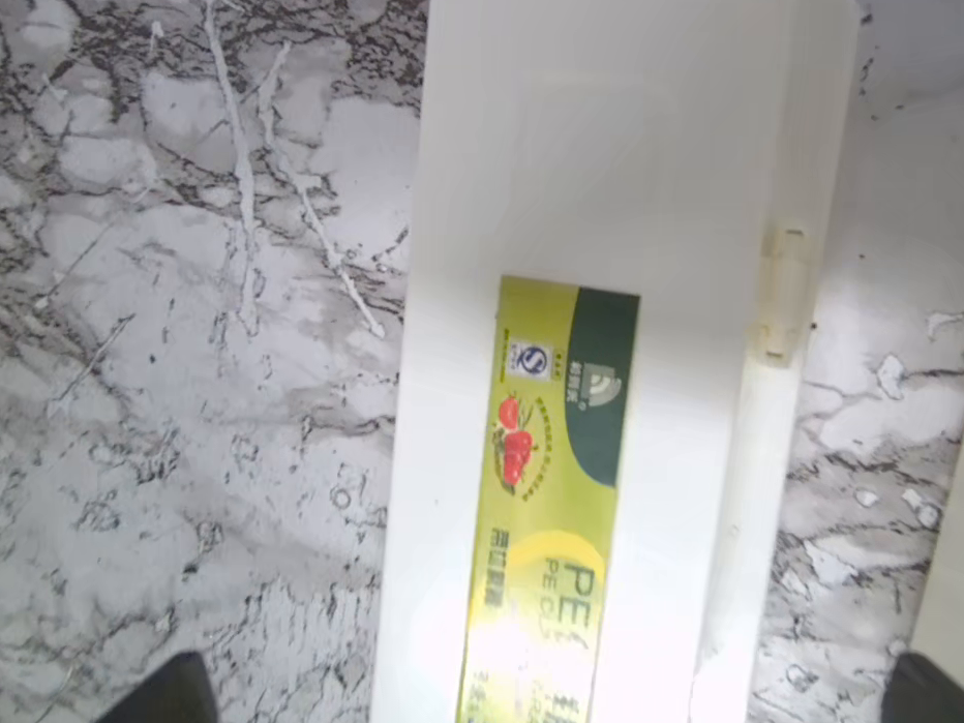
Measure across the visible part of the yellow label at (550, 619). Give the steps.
Real size: about 2.8 cm
Opposite edges: (468, 611), (600, 625)
Size in pixels = sqrt((600 - 468)^2 + (625 - 611)^2) = 133 px
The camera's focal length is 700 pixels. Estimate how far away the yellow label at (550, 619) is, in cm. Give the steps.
Distance from the camera = focal length * real size / size in pixels = 700 * 2.8 / 133 = 14.7 cm
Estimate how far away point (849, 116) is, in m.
0.165
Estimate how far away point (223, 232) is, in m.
0.198
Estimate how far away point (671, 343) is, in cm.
13.3
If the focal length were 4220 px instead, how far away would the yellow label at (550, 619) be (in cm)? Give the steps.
Distance from the camera = focal length * real size / size in pixels = 4220 * 2.8 / 133 = 88.8 cm
